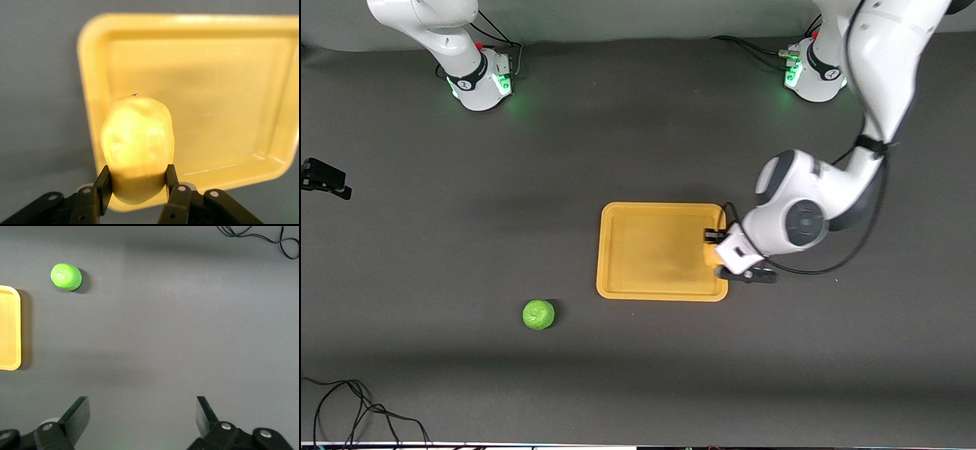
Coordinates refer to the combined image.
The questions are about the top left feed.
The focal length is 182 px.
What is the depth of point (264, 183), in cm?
37.5
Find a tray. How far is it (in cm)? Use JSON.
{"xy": [89, 69], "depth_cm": 19.7}
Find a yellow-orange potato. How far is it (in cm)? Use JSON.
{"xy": [137, 142], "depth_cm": 12.5}
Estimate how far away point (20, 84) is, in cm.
21.0
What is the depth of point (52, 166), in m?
0.25
